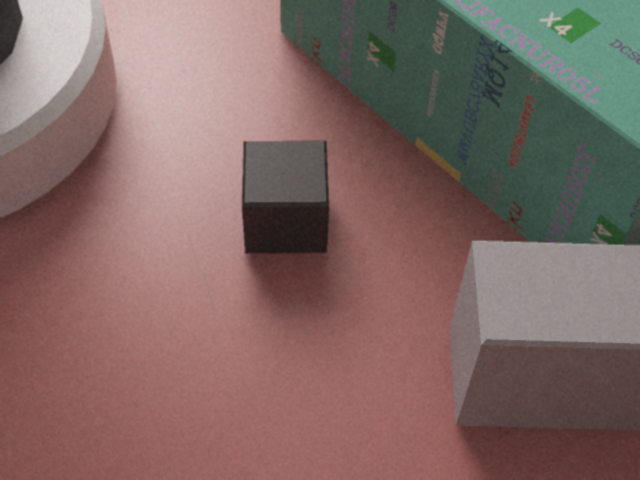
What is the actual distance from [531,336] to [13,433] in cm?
15.2

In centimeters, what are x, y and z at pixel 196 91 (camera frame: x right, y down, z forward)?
(-4.7, -5.6, 36.5)

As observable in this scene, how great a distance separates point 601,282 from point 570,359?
23mm

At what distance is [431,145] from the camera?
1.122ft

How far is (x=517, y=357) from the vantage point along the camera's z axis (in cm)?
25.1

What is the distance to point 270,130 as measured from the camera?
35.4 cm

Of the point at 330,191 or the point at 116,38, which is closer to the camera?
the point at 330,191

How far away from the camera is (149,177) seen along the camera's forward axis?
1.115 ft

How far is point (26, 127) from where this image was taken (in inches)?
12.12

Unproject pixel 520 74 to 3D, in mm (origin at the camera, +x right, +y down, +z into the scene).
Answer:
(59, -49, 284)

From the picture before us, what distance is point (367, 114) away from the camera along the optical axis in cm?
36.0

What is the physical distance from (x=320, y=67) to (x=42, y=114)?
0.371 ft

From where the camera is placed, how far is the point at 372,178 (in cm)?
34.2

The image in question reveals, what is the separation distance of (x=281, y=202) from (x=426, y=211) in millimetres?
60

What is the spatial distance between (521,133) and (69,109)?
0.484ft

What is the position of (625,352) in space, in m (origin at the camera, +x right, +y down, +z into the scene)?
(0.079, 0.029, 0.248)

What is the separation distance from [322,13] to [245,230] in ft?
0.308

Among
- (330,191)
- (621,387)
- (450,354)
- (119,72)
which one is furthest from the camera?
(119,72)

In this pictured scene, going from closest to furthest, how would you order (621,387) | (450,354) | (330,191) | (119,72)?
(621,387), (450,354), (330,191), (119,72)

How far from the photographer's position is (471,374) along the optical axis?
0.854 ft

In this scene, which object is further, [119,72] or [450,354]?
[119,72]

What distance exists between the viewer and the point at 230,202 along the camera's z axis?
334 millimetres

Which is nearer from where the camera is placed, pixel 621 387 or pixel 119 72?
pixel 621 387
